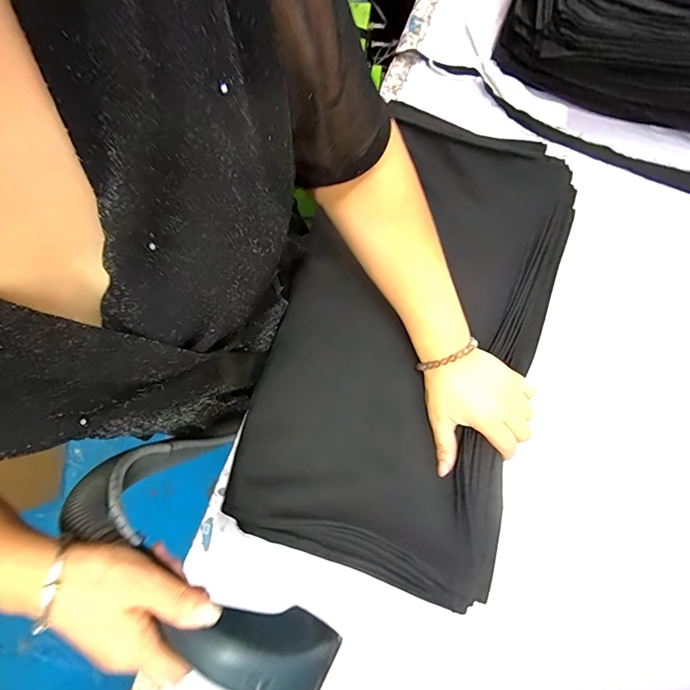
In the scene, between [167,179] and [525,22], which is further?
[525,22]

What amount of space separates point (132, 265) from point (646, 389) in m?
0.663

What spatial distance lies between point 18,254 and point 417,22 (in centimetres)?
65.1

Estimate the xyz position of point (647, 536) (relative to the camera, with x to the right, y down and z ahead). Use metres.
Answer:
(0.383, 0.243, 0.515)

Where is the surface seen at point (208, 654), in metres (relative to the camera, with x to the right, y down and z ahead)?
(-0.096, 0.217, 0.285)

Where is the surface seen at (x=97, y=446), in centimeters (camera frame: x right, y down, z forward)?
(-80.0, 32.9, 131.7)

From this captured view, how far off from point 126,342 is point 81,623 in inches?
8.48

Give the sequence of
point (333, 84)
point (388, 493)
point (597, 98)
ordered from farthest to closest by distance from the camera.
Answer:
point (597, 98)
point (388, 493)
point (333, 84)

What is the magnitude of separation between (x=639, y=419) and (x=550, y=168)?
372mm

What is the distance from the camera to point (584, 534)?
1.759ft

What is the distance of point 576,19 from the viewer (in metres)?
0.470

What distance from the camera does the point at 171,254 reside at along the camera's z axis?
192mm

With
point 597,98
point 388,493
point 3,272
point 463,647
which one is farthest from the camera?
point 597,98

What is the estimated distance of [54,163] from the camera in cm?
15.6

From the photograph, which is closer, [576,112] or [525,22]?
[525,22]

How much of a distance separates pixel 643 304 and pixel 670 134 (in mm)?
234

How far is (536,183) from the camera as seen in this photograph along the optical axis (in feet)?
1.573

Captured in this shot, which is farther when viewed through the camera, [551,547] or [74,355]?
[551,547]

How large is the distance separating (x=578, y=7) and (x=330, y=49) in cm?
41.7

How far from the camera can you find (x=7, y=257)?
0.170 metres

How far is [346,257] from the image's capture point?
1.475ft

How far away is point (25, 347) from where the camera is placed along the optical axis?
0.175m

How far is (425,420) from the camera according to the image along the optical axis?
447mm
